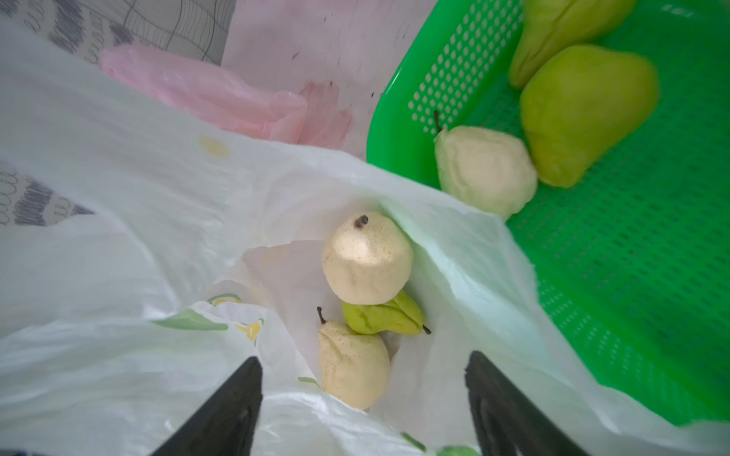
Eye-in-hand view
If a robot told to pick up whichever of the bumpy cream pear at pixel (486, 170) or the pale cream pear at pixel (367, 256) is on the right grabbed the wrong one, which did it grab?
the pale cream pear
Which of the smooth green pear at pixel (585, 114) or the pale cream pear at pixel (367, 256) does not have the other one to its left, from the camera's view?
the pale cream pear
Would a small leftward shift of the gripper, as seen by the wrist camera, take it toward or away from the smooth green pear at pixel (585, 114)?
away from
